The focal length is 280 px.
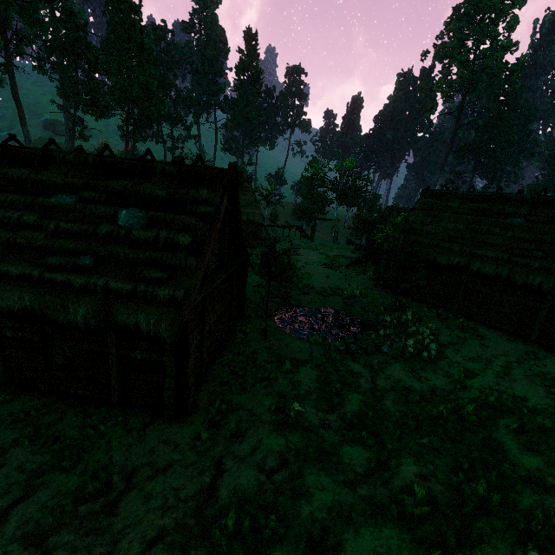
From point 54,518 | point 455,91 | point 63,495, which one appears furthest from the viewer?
point 455,91

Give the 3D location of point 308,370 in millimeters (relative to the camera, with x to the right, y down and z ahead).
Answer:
(1288, 3900, 11609)

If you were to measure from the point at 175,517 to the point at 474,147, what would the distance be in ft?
258

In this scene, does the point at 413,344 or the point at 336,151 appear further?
the point at 336,151

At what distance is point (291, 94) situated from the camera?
66875mm

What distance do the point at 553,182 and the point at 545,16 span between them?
189 ft

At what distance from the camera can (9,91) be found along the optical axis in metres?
75.8

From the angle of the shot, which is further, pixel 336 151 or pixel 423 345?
pixel 336 151

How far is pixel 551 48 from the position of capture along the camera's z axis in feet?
260

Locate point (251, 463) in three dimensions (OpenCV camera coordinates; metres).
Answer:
(-0.66, 4.79, 7.14)

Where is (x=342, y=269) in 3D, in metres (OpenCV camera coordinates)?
(6.23, -0.78, 26.42)

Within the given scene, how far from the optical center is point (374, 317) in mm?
19078

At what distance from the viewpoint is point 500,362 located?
12.7 m

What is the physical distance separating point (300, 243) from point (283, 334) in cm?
2347

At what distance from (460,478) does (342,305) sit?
14311 millimetres

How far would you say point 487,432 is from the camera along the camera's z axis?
802cm

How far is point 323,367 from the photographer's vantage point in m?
11.9

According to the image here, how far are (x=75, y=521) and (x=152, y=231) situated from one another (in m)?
7.32

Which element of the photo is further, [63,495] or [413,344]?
[413,344]

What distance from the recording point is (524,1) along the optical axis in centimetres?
5003

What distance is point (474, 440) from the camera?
308 inches

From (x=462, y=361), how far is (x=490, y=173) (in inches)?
2614

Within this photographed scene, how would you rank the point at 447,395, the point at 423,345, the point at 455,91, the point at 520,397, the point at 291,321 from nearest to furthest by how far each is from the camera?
the point at 520,397 < the point at 447,395 < the point at 423,345 < the point at 291,321 < the point at 455,91
